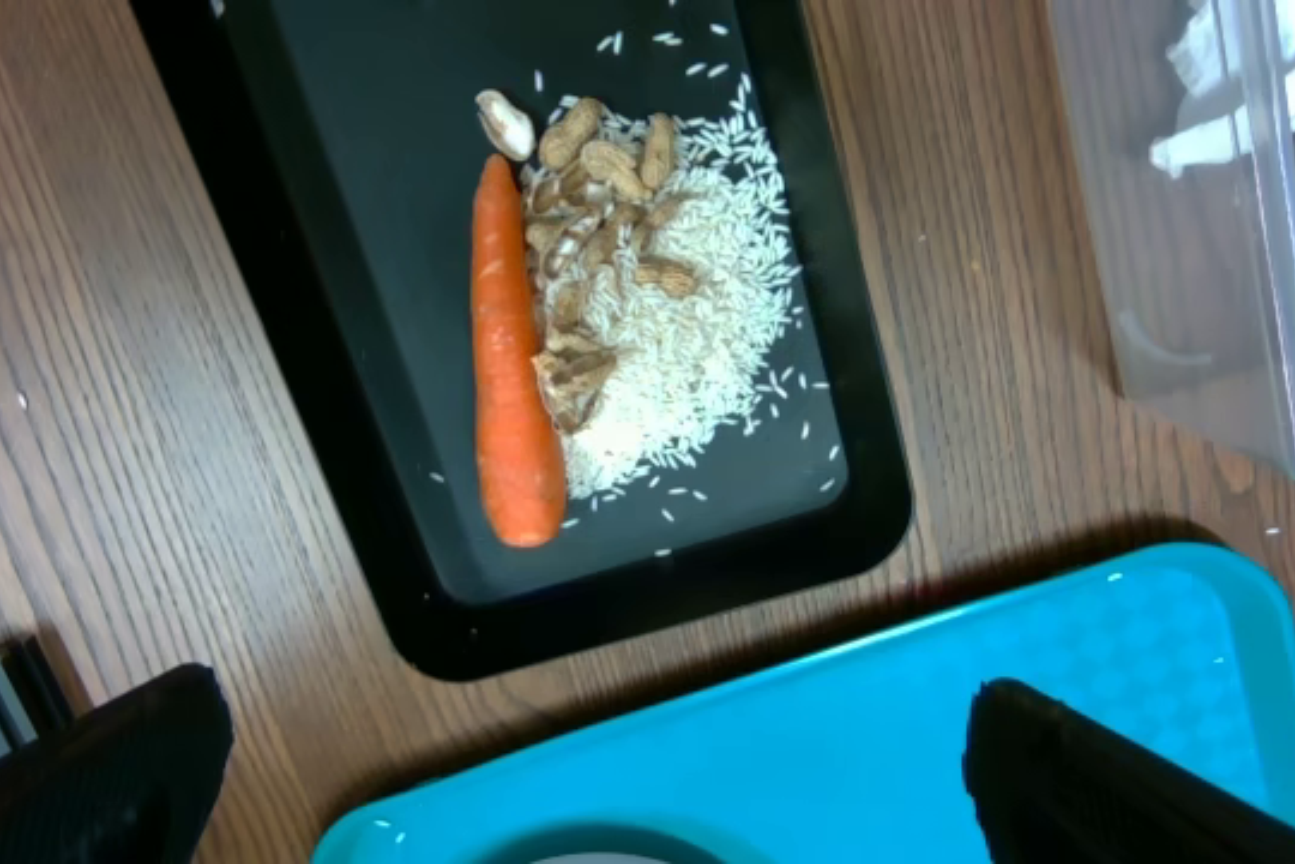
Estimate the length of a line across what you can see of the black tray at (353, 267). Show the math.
Real size ≈ 19.2 cm
Edge pixels: (275, 347), (840, 196)
Size in the image = sqrt((840 - 275)^2 + (347 - 196)^2) = 585 px
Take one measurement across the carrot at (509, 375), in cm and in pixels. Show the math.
Real size ≈ 13.0 cm
Edge pixels: (484, 170), (531, 546)
Size in the image = sqrt((531 - 484)^2 + (546 - 170)^2) = 379 px
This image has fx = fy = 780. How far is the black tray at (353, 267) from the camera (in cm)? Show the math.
Distance = focal length * real size / size in the image = 780 * 19.2 / 585 = 25.6 cm
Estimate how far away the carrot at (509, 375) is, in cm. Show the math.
Distance = focal length * real size / size in the image = 780 * 13.0 / 379 = 26.8 cm
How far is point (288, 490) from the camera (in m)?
0.304
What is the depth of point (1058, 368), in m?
0.290
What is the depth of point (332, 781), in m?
0.336
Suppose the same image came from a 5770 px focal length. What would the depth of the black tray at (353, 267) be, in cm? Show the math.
Distance = focal length * real size / size in the image = 5770 * 19.2 / 585 = 189.4 cm
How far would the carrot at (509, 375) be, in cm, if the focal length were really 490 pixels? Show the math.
Distance = focal length * real size / size in the image = 490 * 13.0 / 379 = 16.8 cm
